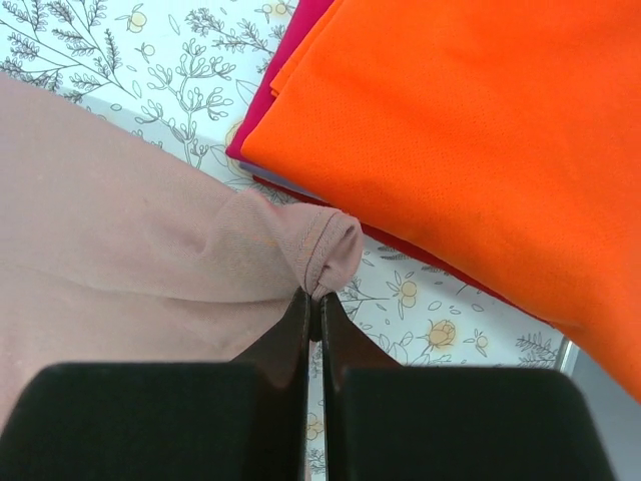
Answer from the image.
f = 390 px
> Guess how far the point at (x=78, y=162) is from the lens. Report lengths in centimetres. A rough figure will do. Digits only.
20
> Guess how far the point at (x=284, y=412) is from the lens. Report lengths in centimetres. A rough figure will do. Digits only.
5
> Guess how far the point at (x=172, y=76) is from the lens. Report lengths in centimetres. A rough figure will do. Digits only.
25
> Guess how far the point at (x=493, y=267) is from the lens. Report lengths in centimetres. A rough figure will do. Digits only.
16
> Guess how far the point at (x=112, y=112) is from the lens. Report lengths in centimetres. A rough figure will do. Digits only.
24
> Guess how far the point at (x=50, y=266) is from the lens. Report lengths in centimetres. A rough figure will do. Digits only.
21
